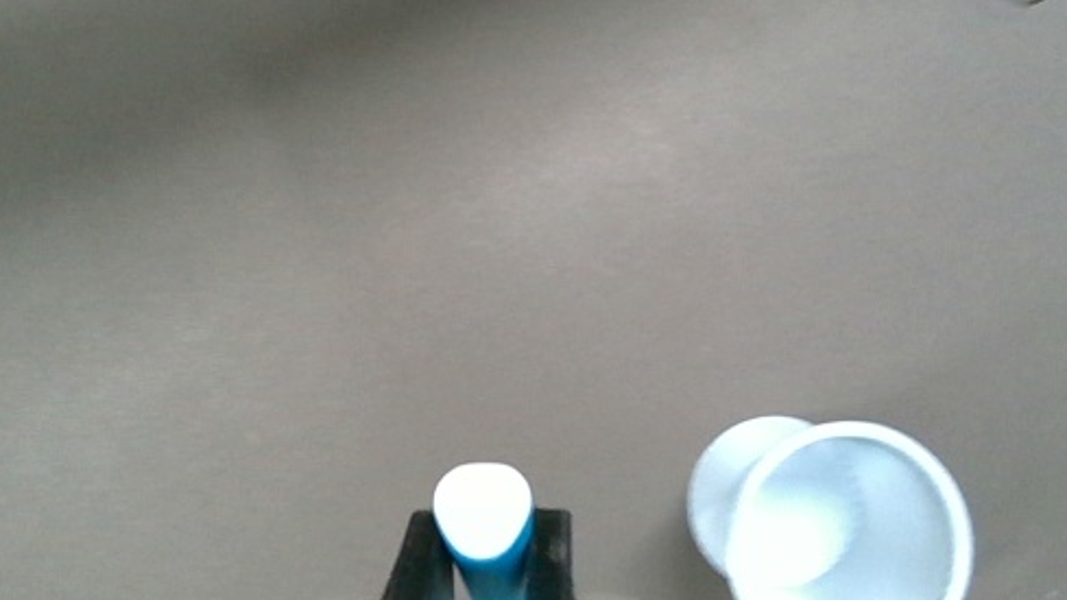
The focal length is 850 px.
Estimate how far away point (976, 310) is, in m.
0.42
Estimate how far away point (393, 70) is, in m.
0.42
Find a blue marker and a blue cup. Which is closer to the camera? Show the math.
Blue marker: at (483, 546), depth ≈ 13.8 cm
Blue cup: at (849, 546), depth ≈ 39.0 cm
Depths: 13.8 < 39.0
Closer: blue marker
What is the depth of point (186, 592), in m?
0.39
